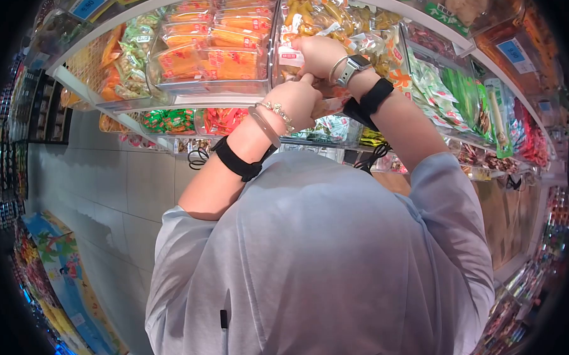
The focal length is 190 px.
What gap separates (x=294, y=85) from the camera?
0.25m

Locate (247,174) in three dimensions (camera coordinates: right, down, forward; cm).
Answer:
(-5.0, -0.4, 26.2)

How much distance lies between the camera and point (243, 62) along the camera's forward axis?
271 mm

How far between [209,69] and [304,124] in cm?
20.2

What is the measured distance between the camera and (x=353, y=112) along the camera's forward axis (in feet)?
0.93

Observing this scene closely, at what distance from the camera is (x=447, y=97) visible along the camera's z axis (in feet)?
1.07

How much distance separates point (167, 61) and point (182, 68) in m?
0.04

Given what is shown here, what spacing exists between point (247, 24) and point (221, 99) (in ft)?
0.66

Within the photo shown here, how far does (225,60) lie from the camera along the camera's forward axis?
26.9cm

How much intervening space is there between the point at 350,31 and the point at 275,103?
224 millimetres

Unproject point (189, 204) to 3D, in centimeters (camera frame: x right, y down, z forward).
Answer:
(-13.3, 3.9, 25.0)

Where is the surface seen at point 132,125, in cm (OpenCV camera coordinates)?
(-56.1, -18.4, 53.5)

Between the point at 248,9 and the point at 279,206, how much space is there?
35.4 cm

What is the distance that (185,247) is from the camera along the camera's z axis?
20.4 cm

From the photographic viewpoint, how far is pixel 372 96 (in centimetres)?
22.7

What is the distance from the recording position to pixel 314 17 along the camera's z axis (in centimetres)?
26.6

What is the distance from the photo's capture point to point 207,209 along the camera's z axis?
24.9 centimetres

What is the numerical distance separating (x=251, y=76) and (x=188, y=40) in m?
0.15
